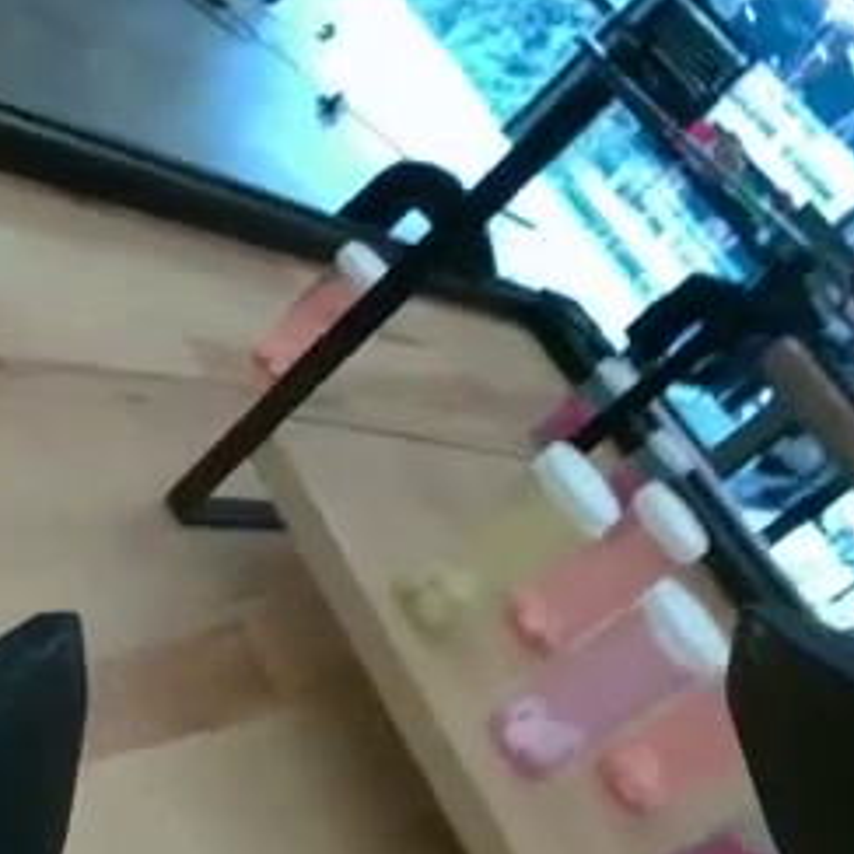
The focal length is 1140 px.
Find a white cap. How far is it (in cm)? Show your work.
Position in the image: (579, 488)
Edge pixels: (543, 450), (612, 524)
Span in pixels = sqrt((612 - 543)^2 + (524 - 450)^2) = 101 px
Actual span: about 2.6 cm
Depth = focal length * actual span / span in pixels = 1140 * 2.6 / 101 = 29.3 cm
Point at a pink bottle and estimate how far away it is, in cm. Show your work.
Position in the image: (610, 572)
Edge pixels: (523, 641), (687, 510)
Span in pixels = sqrt((687 - 523)^2 + (641 - 510)^2) = 210 px
Actual span: about 6.5 cm
Depth = focal length * actual span / span in pixels = 1140 * 6.5 / 210 = 35.3 cm
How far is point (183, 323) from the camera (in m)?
0.43
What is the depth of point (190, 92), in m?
2.81
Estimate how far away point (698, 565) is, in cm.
69.5
